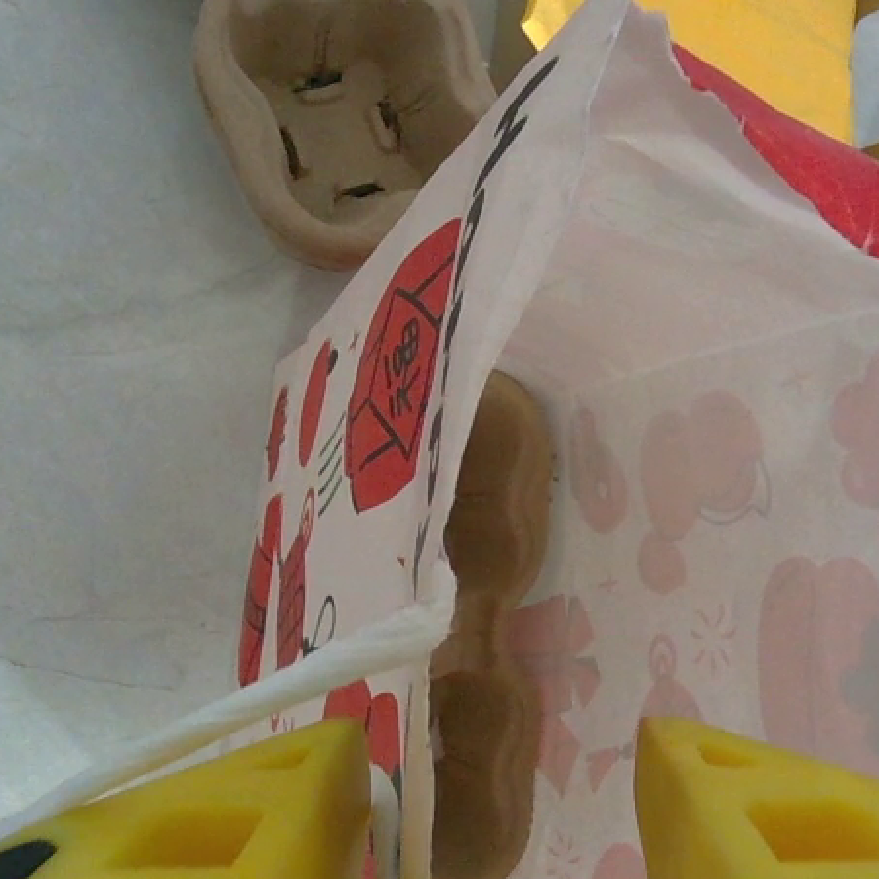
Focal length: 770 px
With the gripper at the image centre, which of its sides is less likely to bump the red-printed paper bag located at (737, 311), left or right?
Left.
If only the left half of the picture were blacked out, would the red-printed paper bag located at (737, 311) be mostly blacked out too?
No.
